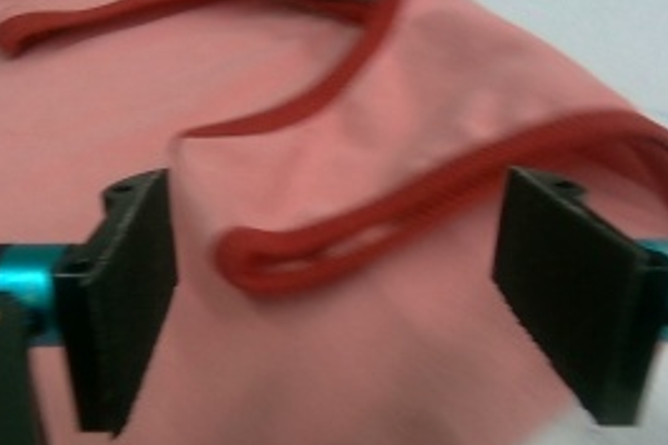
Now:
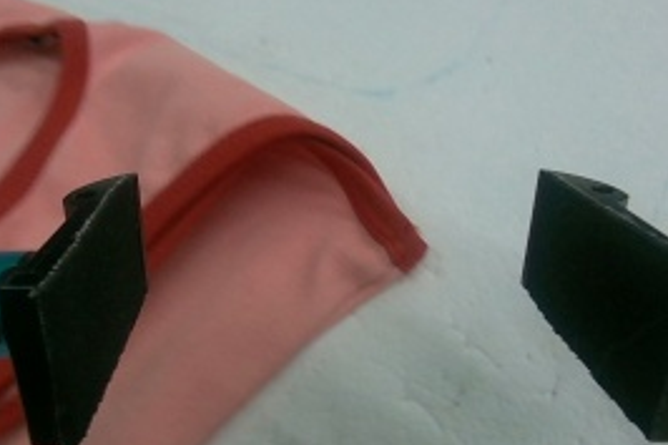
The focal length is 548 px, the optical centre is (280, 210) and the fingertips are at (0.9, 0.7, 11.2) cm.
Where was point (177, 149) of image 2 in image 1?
[505, 109]
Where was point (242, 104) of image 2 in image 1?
[588, 88]
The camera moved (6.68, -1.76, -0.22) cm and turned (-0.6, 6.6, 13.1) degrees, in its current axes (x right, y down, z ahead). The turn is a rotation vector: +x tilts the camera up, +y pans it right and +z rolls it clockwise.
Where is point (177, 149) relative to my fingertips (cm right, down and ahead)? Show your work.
In image 1: (505, 109)
Lens distortion: small
Without the rotation = (505, 109) rotated by (0.6, -6.6, -13.1) degrees = (407, 67)
Shift in x = 407 - 177 = 230 px
Pixels from centre = 407 - 280 = 127 px
Depth = (focal length * move right - pixels from centre * move ahead) / shift = (548 * 6.68 - 127 * (-0.22)) / 230 = (3660.64 - (-27.94)) / 230 = 3688.58 / 230 = 16.0 cm
Right of the camera = (x - centre x) * depth / focal length = (177 - 280) * 16.0 / 548 = -3.0 cm
Down from the camera = (y - centre y) * depth / focal length = (149 - 210) * 16.0 / 548 = -1.8 cm
Offset = (right, down, depth) - fingertips = (-3.0, -1.8, 16.0) - (0.9, 0.7, 11.2) = (-3.9, -2.5, 4.8) cm
Would closing now pinch that exact spot? no
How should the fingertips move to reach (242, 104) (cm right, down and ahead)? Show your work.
In image 1: (588, 88)
Lens distortion: small
Without the rotation = (588, 88) rotated by (0.6, -6.6, -13.1) degrees = (477, 32)
Shift in x = 477 - 242 = 235 px
Pixels from centre = 477 - 280 = 197 px
Depth = (focal length * move right - pixels from centre * move ahead) / shift = (548 * 6.68 - 197 * (-0.22)) / 235 = (3660.64 - (-43.34)) / 235 = 3703.98 / 235 = 15.8 cm
Right of the camera = (x - centre x) * depth / focal length = (242 - 280) * 15.8 / 548 = -1.1 cm
Down from the camera = (y - centre y) * depth / focal length = (104 - 210) * 15.8 / 548 = -3.1 cm
Offset = (right, down, depth) - fingertips = (-1.1, -3.1, 15.8) - (0.9, 0.7, 11.2) = (-2.0, -3.8, 4.6) cm
Would closing now pinch that exact spot? no
